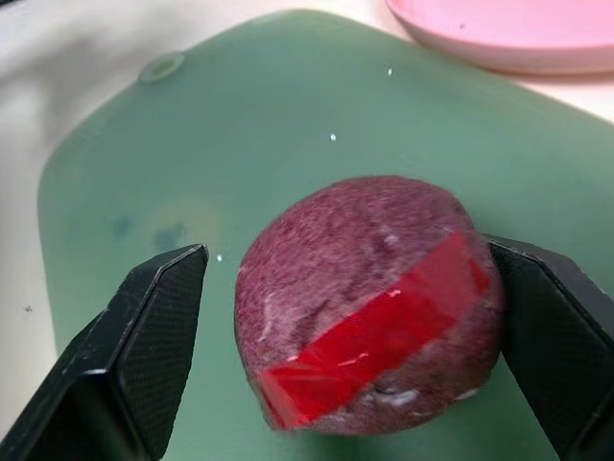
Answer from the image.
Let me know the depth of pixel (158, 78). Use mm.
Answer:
It's 270 mm away.
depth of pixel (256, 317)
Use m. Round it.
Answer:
0.07 m.
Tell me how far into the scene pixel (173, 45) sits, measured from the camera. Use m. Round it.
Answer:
About 0.30 m from the camera.
